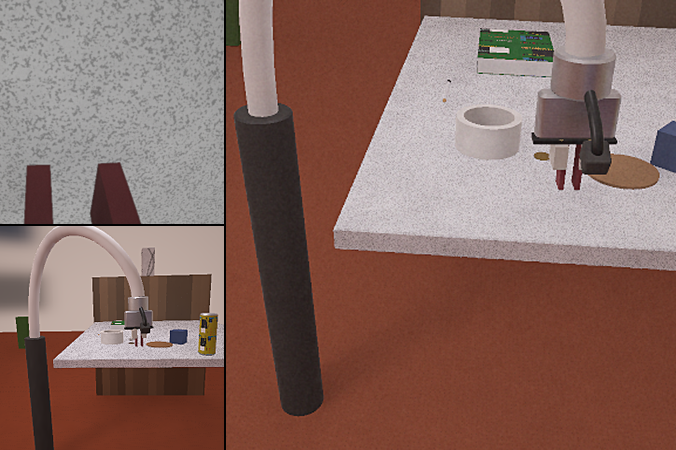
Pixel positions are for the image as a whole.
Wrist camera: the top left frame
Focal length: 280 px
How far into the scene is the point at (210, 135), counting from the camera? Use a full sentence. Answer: From where the picture was taken, the point at (210, 135) is about 109 mm away.
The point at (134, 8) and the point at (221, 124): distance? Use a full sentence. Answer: As the crow flies, the point at (134, 8) to the point at (221, 124) is 57 mm.
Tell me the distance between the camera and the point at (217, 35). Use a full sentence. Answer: Looking through the camera, the point at (217, 35) is about 87 mm away.
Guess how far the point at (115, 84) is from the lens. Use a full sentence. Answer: From the viewpoint of this photo, the point at (115, 84) is 89 mm away.
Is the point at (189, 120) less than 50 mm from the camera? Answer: nope
